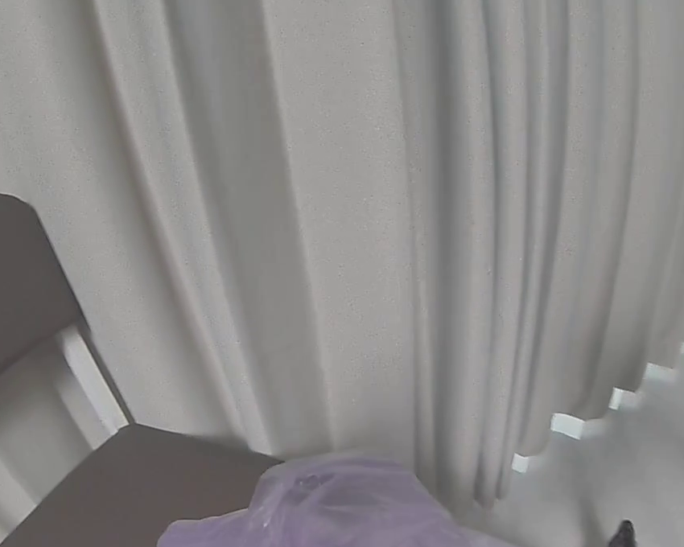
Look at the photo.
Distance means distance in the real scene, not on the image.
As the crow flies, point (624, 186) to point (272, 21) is 62 cm.
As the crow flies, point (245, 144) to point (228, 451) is 37 cm.
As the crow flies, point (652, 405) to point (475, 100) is 111 cm.
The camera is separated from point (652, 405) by 102 cm.
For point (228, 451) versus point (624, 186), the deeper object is point (624, 186).
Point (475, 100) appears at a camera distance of 46 cm.
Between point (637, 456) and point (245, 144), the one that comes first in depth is point (245, 144).
